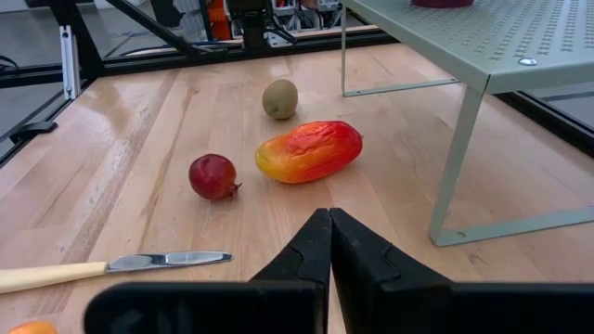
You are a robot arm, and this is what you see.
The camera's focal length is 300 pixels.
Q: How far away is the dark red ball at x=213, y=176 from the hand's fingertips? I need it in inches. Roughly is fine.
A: about 9 in
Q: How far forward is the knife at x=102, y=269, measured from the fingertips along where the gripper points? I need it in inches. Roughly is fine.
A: about 4 in
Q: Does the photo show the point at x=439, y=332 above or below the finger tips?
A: below
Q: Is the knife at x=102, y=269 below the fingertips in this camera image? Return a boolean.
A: true
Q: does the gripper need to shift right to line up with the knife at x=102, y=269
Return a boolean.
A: false
